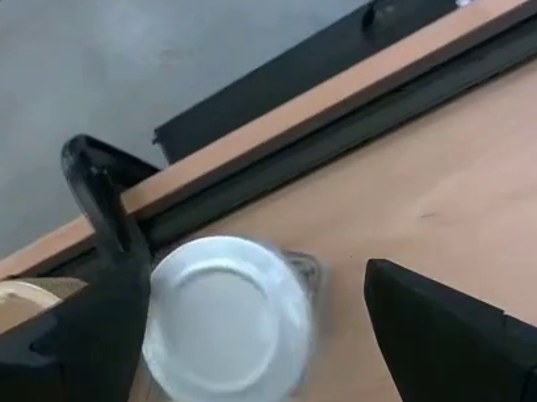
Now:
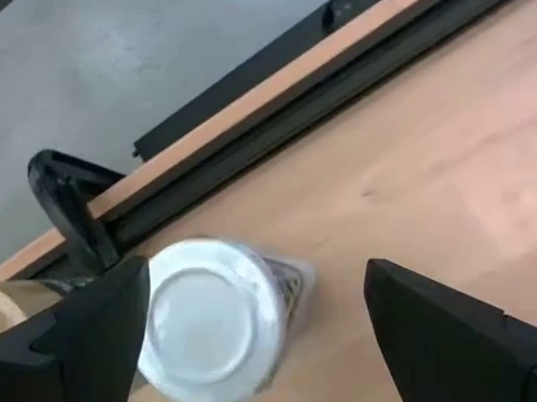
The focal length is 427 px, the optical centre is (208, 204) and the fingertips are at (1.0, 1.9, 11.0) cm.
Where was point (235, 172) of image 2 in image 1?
[283, 181]
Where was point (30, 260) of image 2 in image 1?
[53, 251]
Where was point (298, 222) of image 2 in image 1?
[349, 238]
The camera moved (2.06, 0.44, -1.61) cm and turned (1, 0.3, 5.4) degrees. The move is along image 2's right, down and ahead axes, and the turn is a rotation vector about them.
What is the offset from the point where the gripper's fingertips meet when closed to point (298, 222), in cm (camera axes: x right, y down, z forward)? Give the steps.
Match in image 1: (349, 238)
Lens distortion: small
With the camera's turn undone = (349, 238) rotated by (-1, -0.3, -5.4) degrees = (350, 232)
Shift in x = 350 - 298 = 52 px
Pixels from centre = 350 - 208 = 142 px
Depth = (focal length × move right - pixels from centre × move ahead) / shift = (427 × 2.06 - 142 × (-1.61)) / 52 = (879.62 - (-228.62)) / 52 = 1108.24 / 52 = 21.3 cm
Right of the camera = (x - centre x) × depth / focal length = (298 - 208) × 21.3 / 427 = 4.5 cm
Down from the camera = (y - centre y) × depth / focal length = (222 - 204) × 21.3 / 427 = 0.9 cm
From the fingertips = (right, down, depth) - fingertips = (4.5, 0.9, 21.3) - (1.0, 1.9, 11.0) = (3.5, -1.0, 10.3) cm
Between the fingers? no
